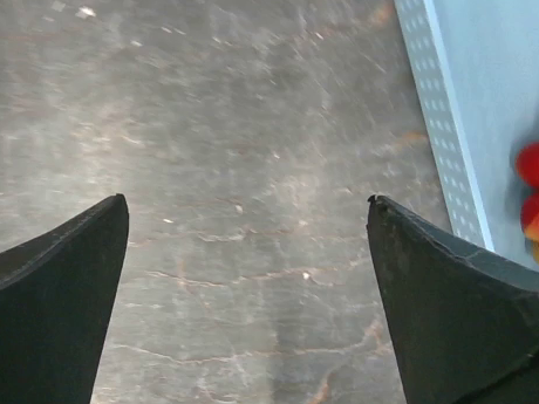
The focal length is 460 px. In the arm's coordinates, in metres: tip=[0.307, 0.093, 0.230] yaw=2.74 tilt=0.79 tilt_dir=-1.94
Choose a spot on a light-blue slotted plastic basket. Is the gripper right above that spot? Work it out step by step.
Light-blue slotted plastic basket: pixel (511, 5)
Spot straight below the gripper: (256, 144)
Error right in the image ≈ 0.197 m
Error up in the image ≈ 0.109 m
Image right, in the arm's axes = (cos(yaw), sin(yaw)) = (cos(2.74), sin(2.74)) = (-0.920, 0.391)
Image up, in the arm's axes = (-sin(yaw), cos(yaw)) = (-0.391, -0.920)
Move = error right * image right + error up * image up = 0.197 * (-0.920, 0.391) + 0.109 * (-0.391, -0.920) = (-0.224, -0.023) m
Target = tip + move = (0.307, 0.093) + (-0.224, -0.023) = (0.083, 0.070) m
Distance to move = sqrt((-0.224)^2 + (-0.023)^2) = 0.225 m
Lined up (within 0.02 m)? 0.225 >= 0.02, so no
